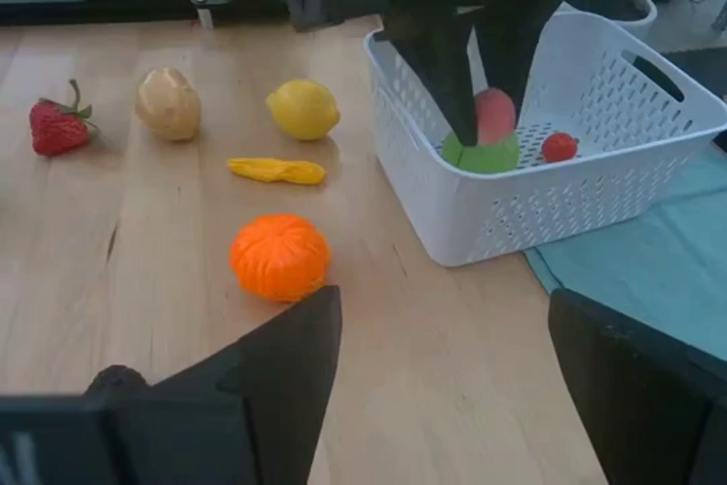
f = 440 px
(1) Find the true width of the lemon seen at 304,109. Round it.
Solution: 5 centimeters
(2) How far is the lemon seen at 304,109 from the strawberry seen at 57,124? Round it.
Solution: 16 centimeters
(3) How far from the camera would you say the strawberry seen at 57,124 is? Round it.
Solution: 29 centimeters
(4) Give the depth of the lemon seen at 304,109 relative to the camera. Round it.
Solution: 31 centimeters
